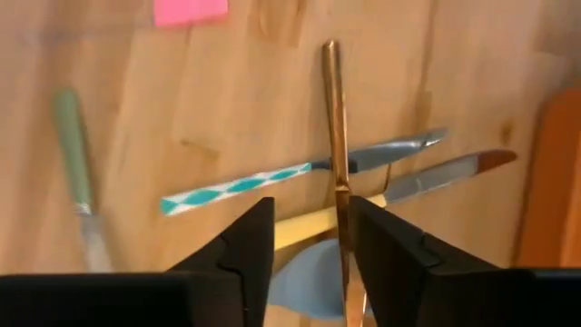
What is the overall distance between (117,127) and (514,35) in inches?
12.68

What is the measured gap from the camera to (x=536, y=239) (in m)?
0.204

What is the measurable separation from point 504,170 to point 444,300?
0.219 meters

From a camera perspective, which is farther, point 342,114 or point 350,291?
point 342,114

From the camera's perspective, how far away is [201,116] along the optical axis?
9.29 inches

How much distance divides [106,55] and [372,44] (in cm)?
21.5

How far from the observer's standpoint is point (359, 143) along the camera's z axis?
230 mm

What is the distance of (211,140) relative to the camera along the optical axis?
0.772 feet

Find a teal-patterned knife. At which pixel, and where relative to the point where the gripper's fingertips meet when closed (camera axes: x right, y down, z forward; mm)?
(238, 187), offset (-50, 1, 118)

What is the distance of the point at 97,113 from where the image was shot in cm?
23.9

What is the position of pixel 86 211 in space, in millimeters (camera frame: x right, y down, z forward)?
(-164, 40, 238)

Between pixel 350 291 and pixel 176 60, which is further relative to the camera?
pixel 176 60

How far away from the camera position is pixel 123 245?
9.29 inches

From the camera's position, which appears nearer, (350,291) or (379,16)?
(350,291)

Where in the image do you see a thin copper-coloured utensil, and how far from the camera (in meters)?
(333, 127), 0.230 meters

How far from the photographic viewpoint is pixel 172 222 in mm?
235

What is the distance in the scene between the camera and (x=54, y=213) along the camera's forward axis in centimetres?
23.9

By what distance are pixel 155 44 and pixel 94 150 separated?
0.324ft

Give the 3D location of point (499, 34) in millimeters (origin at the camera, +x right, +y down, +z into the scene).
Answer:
(164, -100, 228)
